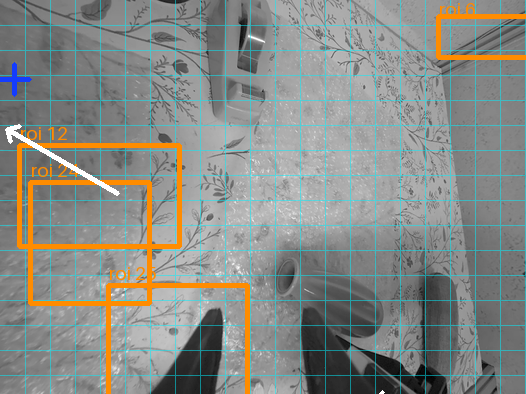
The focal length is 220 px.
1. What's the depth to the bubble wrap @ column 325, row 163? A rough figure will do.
30 centimeters.
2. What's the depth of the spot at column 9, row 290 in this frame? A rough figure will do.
15 centimeters.
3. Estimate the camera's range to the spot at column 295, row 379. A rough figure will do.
24 centimeters.
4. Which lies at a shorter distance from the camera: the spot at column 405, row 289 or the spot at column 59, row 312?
The spot at column 59, row 312.
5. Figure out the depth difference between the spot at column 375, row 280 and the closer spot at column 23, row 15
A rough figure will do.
17 centimeters.
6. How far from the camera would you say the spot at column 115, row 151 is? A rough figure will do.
18 centimeters.
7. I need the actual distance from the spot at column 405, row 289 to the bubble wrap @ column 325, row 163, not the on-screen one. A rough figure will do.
26 centimeters.
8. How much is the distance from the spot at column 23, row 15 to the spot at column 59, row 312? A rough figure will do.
21 centimeters.
